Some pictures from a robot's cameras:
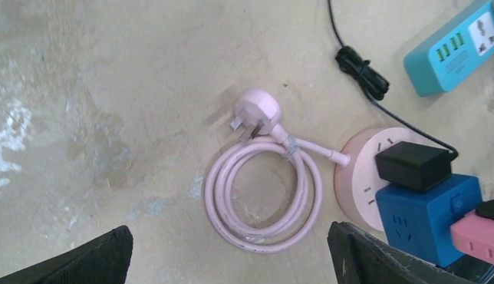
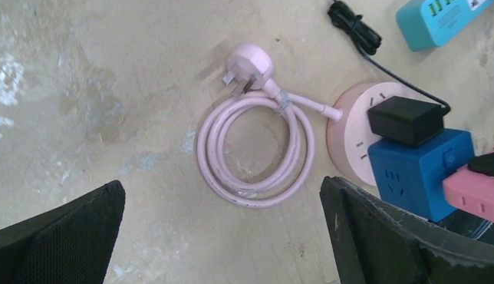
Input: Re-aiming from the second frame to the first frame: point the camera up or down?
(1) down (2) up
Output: 2
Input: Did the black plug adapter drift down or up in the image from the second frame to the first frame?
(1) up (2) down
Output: 2
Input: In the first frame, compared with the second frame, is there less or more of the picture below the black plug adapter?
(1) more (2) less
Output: 2
